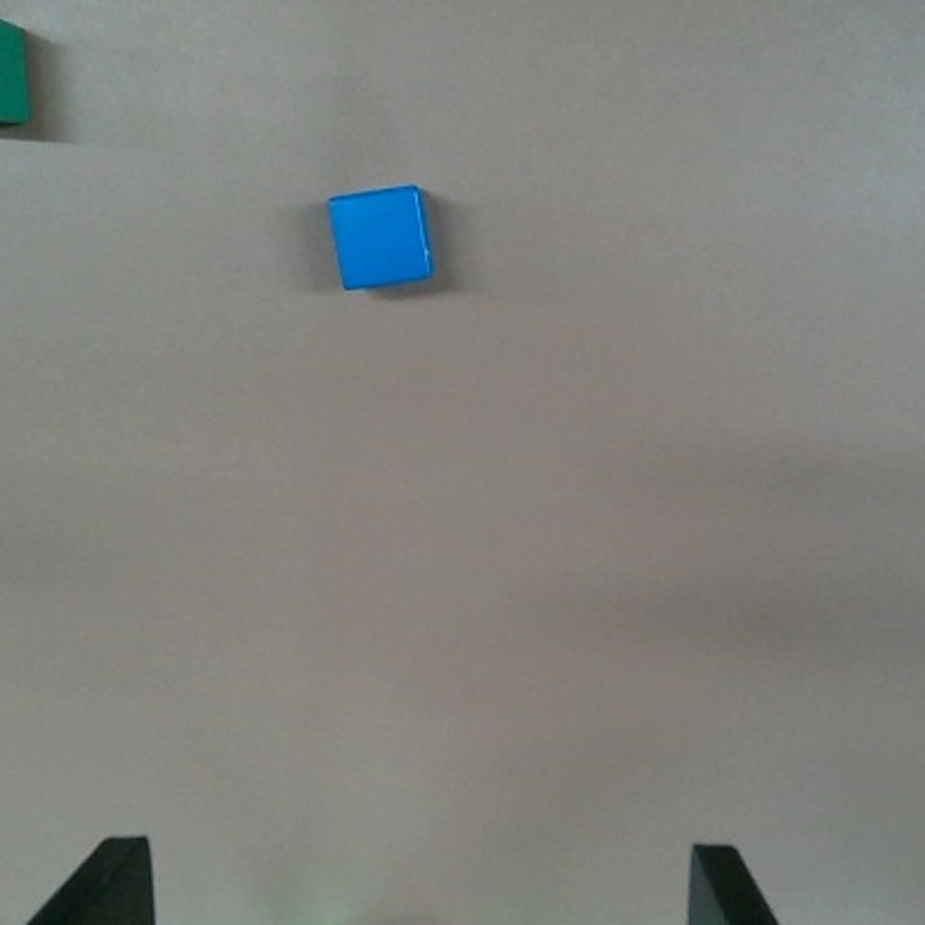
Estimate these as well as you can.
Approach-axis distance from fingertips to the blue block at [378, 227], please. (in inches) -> It's 14.1 in.
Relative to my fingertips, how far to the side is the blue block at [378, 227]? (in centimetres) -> My estimate is 4.8 cm to the left.
